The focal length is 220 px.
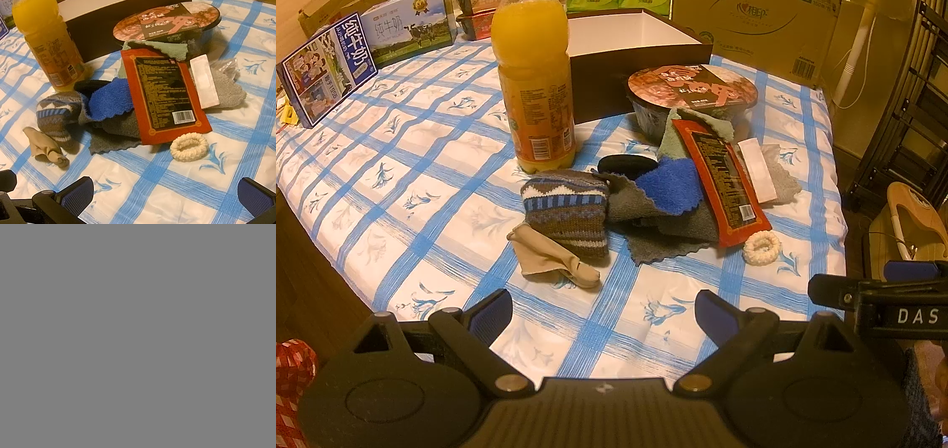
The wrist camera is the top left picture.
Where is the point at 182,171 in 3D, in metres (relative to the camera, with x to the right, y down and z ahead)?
(0.060, 0.080, 0.292)

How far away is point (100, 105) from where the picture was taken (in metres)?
0.319

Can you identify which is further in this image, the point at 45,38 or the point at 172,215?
the point at 45,38

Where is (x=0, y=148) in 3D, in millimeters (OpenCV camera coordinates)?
(-302, 73, 413)

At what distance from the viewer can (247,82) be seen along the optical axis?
0.361m

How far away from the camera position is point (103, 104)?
31.6cm

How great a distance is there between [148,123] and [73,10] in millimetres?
521

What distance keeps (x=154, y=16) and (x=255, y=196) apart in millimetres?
398

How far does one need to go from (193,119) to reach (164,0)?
28.1 centimetres

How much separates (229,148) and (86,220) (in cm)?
22.7

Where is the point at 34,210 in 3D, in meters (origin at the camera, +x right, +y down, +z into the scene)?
(-0.044, 0.039, 0.079)

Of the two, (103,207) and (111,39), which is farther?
(111,39)

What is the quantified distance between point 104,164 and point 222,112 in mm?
201

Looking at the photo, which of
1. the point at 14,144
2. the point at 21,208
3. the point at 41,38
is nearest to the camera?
the point at 21,208

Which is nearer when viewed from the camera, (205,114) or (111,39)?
(205,114)

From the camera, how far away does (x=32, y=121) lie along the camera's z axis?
438 mm

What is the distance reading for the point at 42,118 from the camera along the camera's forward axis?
364mm

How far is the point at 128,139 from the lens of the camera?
34.5cm

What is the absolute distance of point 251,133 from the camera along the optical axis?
0.975ft

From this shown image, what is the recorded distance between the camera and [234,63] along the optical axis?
35.9cm

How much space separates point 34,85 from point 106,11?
257 mm

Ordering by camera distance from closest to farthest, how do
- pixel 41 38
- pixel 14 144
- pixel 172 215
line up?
pixel 172 215, pixel 41 38, pixel 14 144

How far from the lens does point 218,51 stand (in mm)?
434
